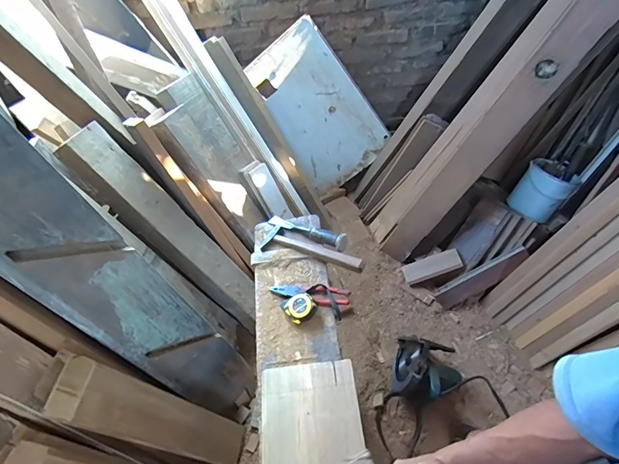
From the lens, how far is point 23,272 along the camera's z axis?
27.07 inches

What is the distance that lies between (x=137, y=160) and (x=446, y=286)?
1.18 meters

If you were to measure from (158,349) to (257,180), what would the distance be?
2.173ft

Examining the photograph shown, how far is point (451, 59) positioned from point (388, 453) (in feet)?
4.39

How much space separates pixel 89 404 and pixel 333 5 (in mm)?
1353

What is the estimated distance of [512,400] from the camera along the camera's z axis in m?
1.27

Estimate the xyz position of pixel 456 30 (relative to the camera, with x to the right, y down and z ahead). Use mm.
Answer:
(553, -756, 1416)

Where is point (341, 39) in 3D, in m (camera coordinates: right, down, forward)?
(0.119, -0.716, 1.403)

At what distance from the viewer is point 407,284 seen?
4.954ft

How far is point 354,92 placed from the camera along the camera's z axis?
1.49m

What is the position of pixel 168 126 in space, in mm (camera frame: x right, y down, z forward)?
(-424, -318, 1138)

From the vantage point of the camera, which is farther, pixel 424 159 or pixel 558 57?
pixel 424 159

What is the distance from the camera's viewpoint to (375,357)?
138.4 centimetres

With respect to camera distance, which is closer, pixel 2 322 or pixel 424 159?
pixel 2 322

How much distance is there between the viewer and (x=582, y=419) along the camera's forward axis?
0.36 m

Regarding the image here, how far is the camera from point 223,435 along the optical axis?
1.08 meters

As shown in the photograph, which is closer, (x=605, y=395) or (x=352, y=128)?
(x=605, y=395)

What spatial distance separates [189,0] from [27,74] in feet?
1.98

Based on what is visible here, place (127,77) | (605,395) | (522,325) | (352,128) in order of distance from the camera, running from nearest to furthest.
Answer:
(605,395), (127,77), (522,325), (352,128)

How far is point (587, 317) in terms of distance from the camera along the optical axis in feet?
3.90

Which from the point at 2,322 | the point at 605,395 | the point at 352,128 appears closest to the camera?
the point at 605,395

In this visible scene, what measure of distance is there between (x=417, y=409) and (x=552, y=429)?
3.119ft

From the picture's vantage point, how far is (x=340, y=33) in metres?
1.38
